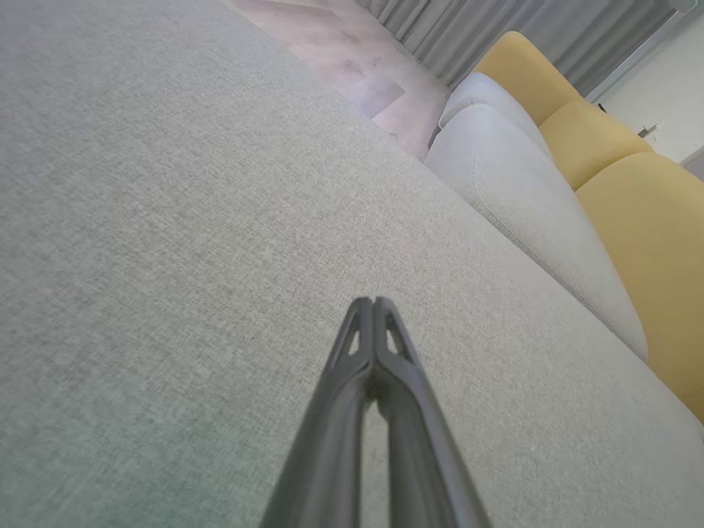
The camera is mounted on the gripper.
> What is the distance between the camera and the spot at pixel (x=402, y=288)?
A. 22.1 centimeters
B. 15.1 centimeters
A
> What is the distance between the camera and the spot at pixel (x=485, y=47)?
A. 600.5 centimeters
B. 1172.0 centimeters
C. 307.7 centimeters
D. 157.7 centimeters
C
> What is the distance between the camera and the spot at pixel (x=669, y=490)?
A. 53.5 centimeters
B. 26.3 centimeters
B
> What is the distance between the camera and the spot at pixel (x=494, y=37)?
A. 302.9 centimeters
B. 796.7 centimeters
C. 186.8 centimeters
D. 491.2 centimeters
A
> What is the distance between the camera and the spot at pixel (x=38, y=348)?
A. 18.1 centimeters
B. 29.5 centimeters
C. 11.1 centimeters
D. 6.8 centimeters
C
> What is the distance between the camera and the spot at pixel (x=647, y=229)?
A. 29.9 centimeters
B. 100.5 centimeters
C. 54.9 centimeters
B
